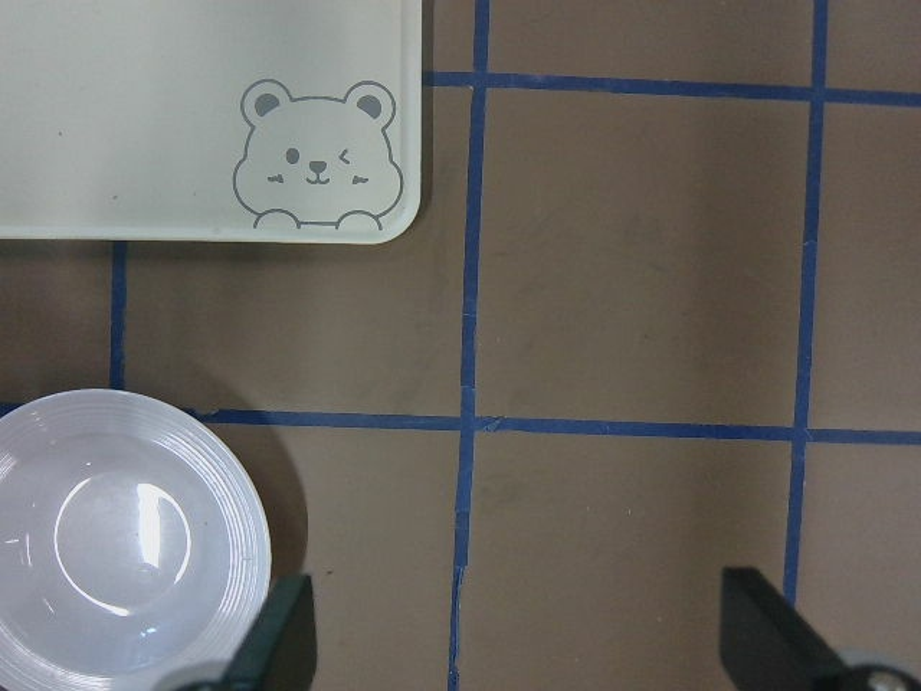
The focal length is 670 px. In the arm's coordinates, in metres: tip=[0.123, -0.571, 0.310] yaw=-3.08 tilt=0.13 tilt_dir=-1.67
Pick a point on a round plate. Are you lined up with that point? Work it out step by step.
Round plate: pixel (135, 554)
Going straight down, the gripper lands at: (473, 435)
Gap right in the image ≈ -0.239 m
Gap up in the image ≈ -0.077 m
Image right, in the arm's axes = (cos(yaw), sin(yaw)) = (cos(-3.08), sin(-3.08)) = (-0.998, -0.062)
Image up, in the arm's axes = (-sin(yaw), cos(yaw)) = (0.062, -0.998)
Move = gap right * image right + gap up * image up = -0.239 * (-0.998, -0.062) + (-0.077) * (0.062, -0.998) = (0.234, 0.092) m
Target = tip + move = (0.123, -0.571) + (0.234, 0.092) = (0.357, -0.479) m
Length of the move = sqrt(0.234^2 + 0.092^2) = 0.251 m
Lined up (within 0.02 m)? 0.251 >= 0.02, so no
